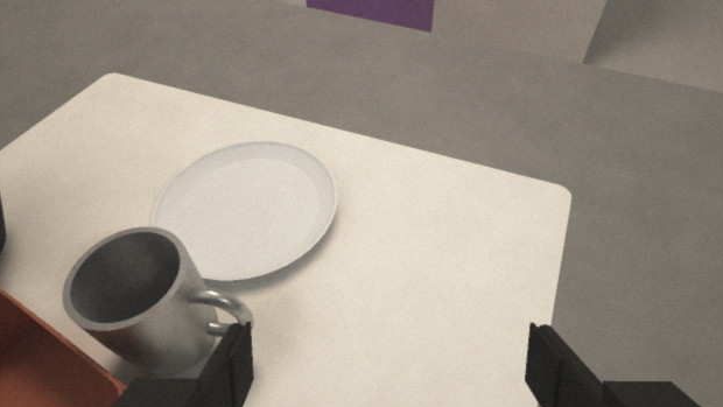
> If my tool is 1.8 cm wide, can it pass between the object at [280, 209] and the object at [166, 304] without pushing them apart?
No.
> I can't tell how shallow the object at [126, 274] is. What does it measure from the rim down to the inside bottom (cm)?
7.8
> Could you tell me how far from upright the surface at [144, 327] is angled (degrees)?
1
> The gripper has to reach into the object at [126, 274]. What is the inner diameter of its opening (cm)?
6.3
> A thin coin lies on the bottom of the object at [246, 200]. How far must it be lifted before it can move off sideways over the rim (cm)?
0.9
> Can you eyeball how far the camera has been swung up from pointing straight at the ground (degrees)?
41
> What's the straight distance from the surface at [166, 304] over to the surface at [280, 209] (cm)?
16.3
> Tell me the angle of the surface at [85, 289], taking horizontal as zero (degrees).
90
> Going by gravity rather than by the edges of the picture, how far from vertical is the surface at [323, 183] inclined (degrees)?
61
